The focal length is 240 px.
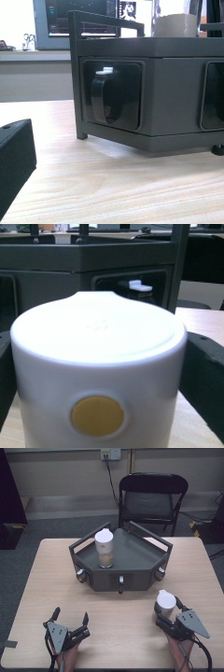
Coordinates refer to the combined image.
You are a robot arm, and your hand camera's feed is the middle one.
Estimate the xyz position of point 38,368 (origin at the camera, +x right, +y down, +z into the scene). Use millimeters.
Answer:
(-21, 9, 68)

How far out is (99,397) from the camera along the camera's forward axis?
0.220 ft

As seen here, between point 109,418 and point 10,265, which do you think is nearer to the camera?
point 109,418

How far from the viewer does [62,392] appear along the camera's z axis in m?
0.067

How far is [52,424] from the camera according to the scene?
7.3cm

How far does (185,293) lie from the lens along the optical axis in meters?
1.464

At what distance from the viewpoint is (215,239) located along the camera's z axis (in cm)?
88.4

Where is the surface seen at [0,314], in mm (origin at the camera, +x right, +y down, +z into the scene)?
(-114, -22, 233)

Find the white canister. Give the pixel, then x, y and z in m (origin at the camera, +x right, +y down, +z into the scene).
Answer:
[96,382], at (-0.004, 0.012, 0.065)

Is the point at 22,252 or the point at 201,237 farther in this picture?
the point at 201,237

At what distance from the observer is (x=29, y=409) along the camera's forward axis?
7.8 centimetres

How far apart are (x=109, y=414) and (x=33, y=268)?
176 millimetres

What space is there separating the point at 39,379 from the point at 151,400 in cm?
3.4

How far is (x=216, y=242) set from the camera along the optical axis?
888 mm

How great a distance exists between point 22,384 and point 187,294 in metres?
1.484

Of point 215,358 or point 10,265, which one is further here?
point 10,265

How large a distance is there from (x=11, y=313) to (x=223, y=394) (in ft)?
0.673

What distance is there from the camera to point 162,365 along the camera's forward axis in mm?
71
